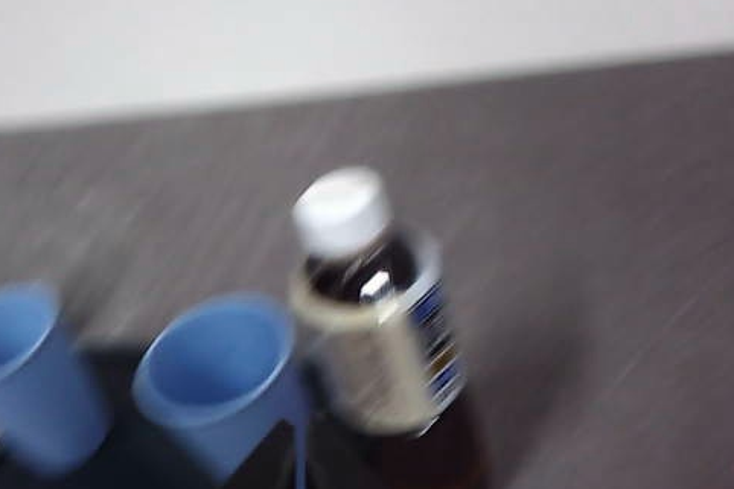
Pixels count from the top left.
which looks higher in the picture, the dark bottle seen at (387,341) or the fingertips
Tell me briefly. The dark bottle seen at (387,341) is higher in the picture.
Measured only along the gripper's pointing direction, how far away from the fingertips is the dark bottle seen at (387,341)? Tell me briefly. Roughly 13.0cm.
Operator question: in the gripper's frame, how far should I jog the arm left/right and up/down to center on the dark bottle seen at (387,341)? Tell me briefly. You'd move 3.4cm right and 4.5cm down.
